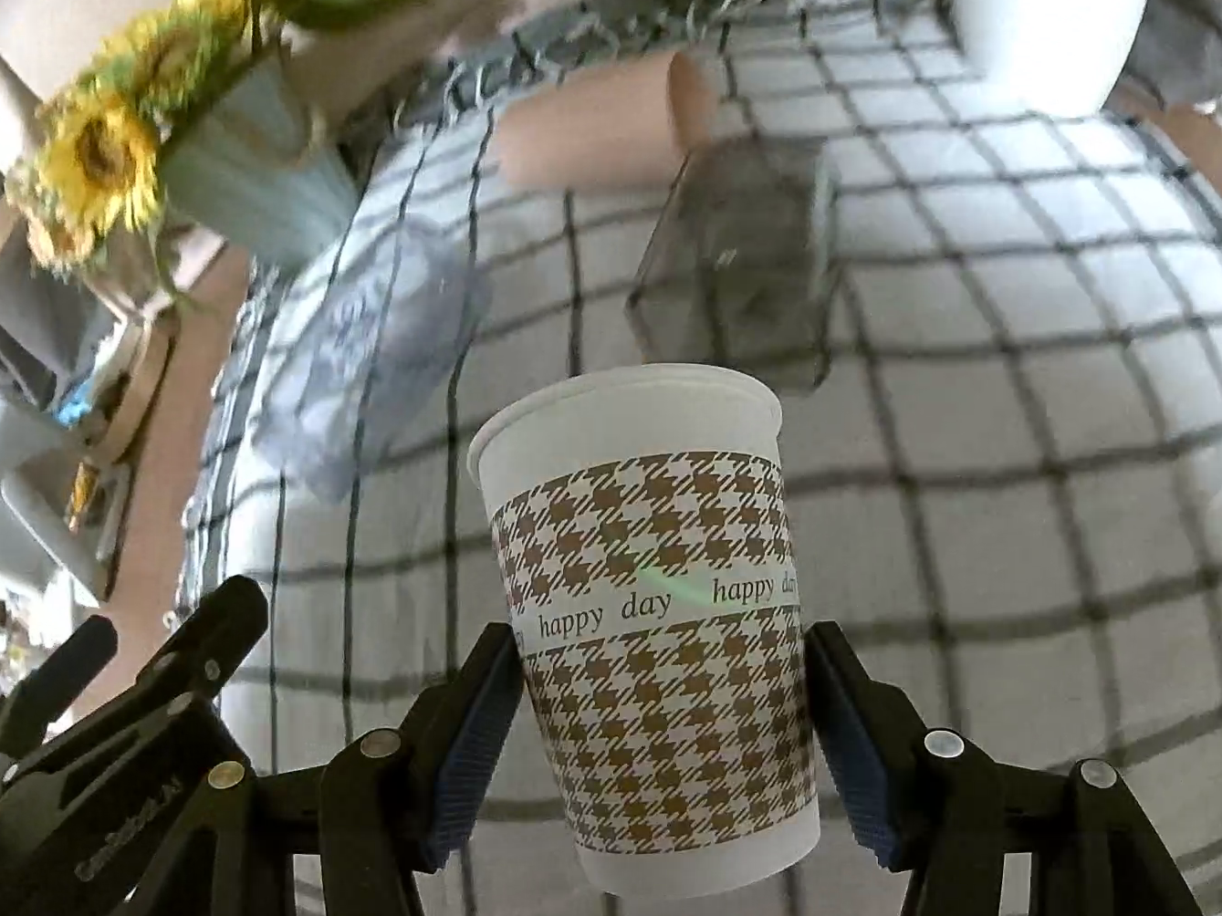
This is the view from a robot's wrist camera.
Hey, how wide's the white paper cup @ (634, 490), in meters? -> The white paper cup @ (634, 490) has a width of 0.052 meters.
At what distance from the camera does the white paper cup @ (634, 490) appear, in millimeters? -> Seen from the camera, the white paper cup @ (634, 490) lies at a depth of 92 millimeters.
